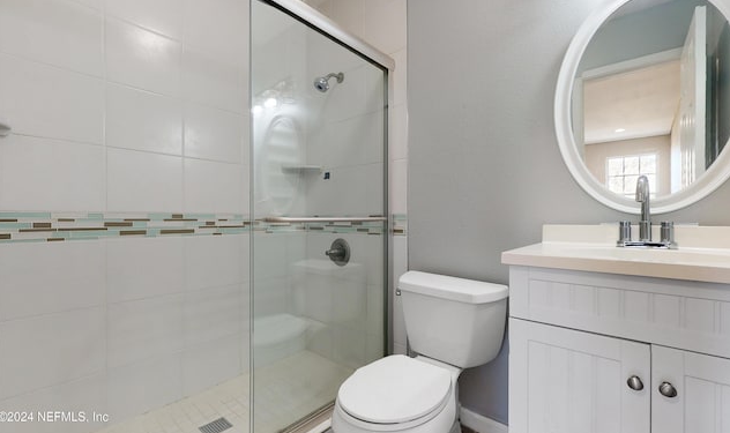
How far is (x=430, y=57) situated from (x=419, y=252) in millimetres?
996

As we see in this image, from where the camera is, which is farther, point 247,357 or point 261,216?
point 247,357

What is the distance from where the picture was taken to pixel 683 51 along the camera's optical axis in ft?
3.64

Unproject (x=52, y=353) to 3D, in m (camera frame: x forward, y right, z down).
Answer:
(1.31, -1.26, 0.56)

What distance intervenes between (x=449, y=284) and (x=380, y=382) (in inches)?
18.4

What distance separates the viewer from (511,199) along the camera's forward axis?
138 cm

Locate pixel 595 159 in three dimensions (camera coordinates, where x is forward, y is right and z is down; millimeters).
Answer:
(1221, 872, -214)

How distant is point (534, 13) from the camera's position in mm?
1320

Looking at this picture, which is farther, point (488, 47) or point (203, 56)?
point (203, 56)

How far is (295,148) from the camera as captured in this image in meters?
1.35

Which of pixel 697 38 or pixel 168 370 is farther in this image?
pixel 168 370

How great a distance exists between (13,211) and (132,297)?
0.55m

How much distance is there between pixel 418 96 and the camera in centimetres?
168

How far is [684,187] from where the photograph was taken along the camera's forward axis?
108 centimetres

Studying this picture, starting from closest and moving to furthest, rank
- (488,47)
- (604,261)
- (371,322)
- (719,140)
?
(604,261) < (719,140) < (488,47) < (371,322)

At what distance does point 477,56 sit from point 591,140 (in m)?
0.61

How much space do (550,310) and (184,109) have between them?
1856 mm

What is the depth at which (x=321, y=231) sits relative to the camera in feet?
4.78

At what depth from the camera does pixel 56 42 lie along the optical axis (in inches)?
51.6

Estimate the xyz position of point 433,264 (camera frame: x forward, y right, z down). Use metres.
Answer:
(1.63, 0.35, 0.24)

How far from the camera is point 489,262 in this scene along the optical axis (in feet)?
4.70

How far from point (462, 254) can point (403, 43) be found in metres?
1.16

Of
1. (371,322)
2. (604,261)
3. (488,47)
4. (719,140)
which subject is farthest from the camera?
(371,322)
